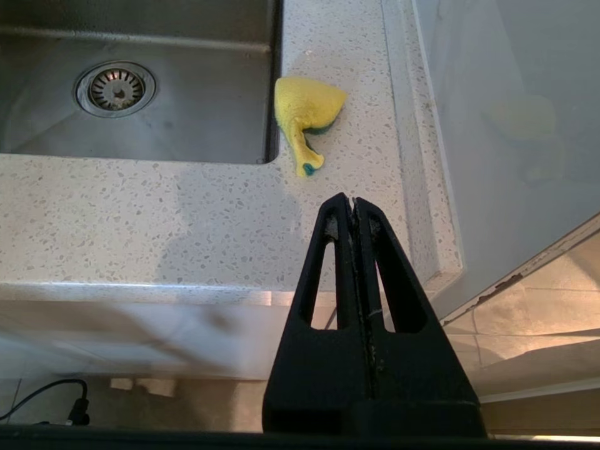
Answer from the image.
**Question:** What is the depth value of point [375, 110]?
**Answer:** 33.4 centimeters

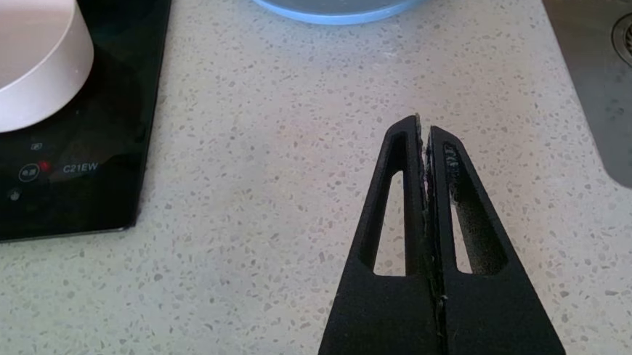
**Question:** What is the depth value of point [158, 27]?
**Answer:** 37.3 centimeters

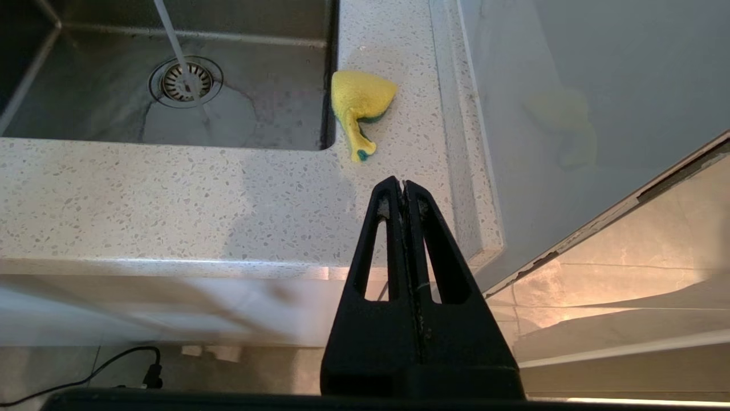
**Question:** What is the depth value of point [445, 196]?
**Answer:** 29.9 centimeters

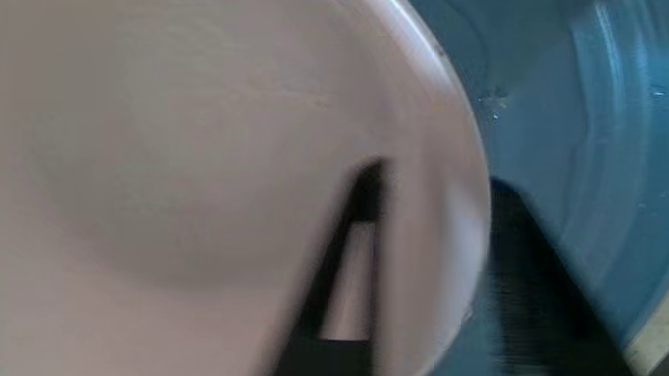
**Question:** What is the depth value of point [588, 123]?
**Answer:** 13.8 centimeters

